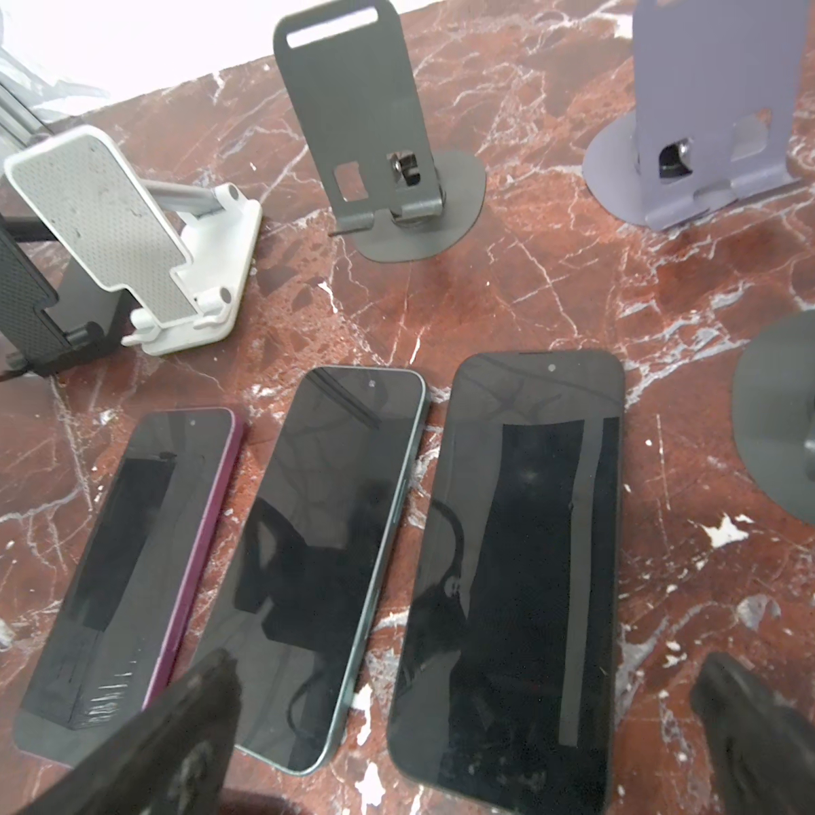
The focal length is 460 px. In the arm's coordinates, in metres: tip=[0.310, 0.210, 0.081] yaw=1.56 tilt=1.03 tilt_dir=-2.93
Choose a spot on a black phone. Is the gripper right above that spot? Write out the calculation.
Black phone: at (502, 703)
Where the gripper would land: (522, 680)
Error right in the picture: about -0.007 m
Error up in the picture: about -0.006 m
Picture right, in the arm's axes = (cos(yaw), sin(yaw)) = (cos(1.56), sin(1.56)) = (0.011, 1.000)
Picture up, in the arm's axes = (-sin(yaw), cos(yaw)) = (-1.000, 0.011)
Move = error right * picture right + error up * picture up = -0.007 * (0.011, 1.000) + (-0.006) * (-1.000, 0.011) = (0.006, -0.007) m
New position = tip + move = (0.310, 0.210) + (0.006, -0.007) = (0.316, 0.203) m
Length of the move = sqrt(0.006^2 + (-0.007)^2) = 0.009 m
Lined up (within 0.02 m)? 0.009 < 0.02, so yes
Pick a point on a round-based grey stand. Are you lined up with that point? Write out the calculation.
Round-based grey stand: at (394, 242)
Where the gripper would land: (522, 680)
Error right in the picture: about -0.060 m
Error up in the picture: about 0.208 m
Picture right, in the arm's axes = (cos(yaw), sin(yaw)) = (cos(1.56), sin(1.56)) = (0.011, 1.000)
Picture up, in the arm's axes = (-sin(yaw), cos(yaw)) = (-1.000, 0.011)
Move = error right * picture right + error up * picture up = -0.060 * (0.011, 1.000) + 0.208 * (-1.000, 0.011) = (-0.209, -0.058) m
New position = tip + move = (0.310, 0.210) + (-0.209, -0.058) = (0.101, 0.152) m
Length of the move = sqrt((-0.209)^2 + (-0.058)^2) = 0.217 m
Lined up (within 0.02 m)? 0.217 >= 0.02, so no
